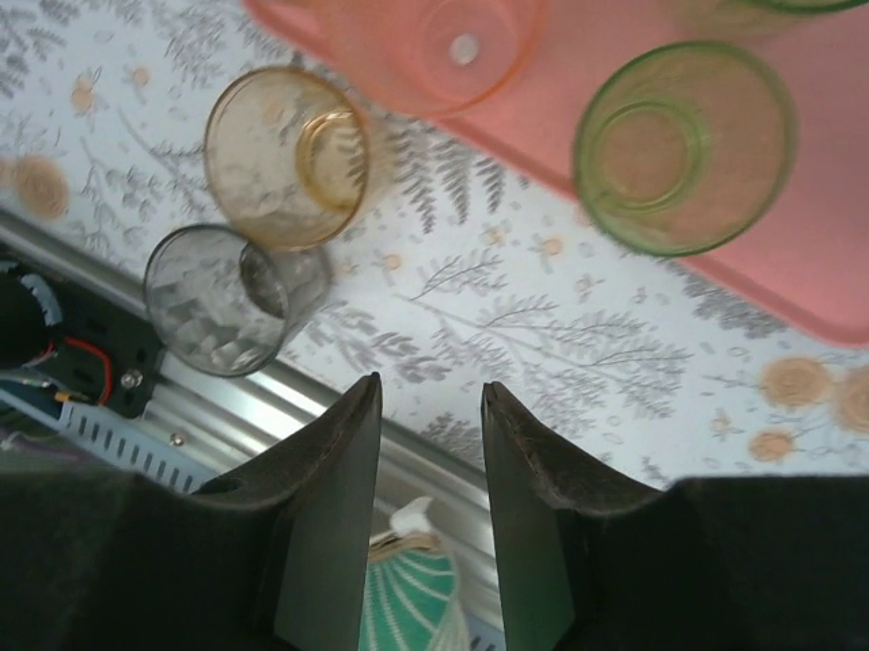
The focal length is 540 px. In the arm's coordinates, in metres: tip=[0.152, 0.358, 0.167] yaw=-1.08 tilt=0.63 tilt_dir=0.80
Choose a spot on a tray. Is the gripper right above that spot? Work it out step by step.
Tray: at (801, 265)
Going straight down, the gripper lands at: (496, 283)
Error right in the picture ≈ 0.151 m
Error up in the picture ≈ 0.017 m
Picture right, in the arm's axes = (cos(yaw), sin(yaw)) = (cos(-1.08), sin(-1.08)) = (0.471, -0.882)
Picture up, in the arm's axes = (-sin(yaw), cos(yaw)) = (0.882, 0.471)
Move = error right × picture right + error up × picture up = 0.151 × (0.471, -0.882) + 0.017 × (0.882, 0.471) = (0.086, -0.125) m
Target = tip + move = (0.152, 0.358) + (0.086, -0.125) = (0.238, 0.233) m
Distance to move = √(0.086² + (-0.125)²) = 0.152 m
Lined up (within 0.02 m)? 0.152 ≥ 0.02, so no
